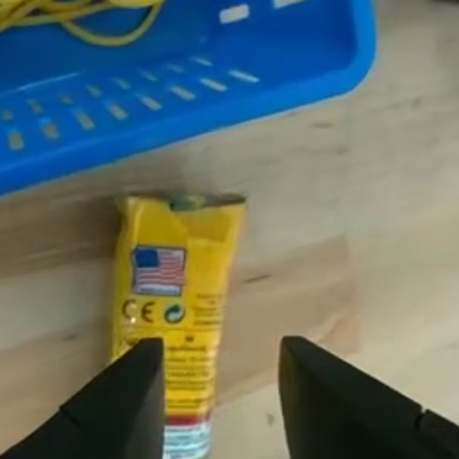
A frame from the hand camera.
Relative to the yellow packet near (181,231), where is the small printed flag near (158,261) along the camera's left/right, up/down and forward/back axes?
left 0.6 cm, down 0.8 cm, forward 0.0 cm
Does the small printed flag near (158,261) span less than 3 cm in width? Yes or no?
yes
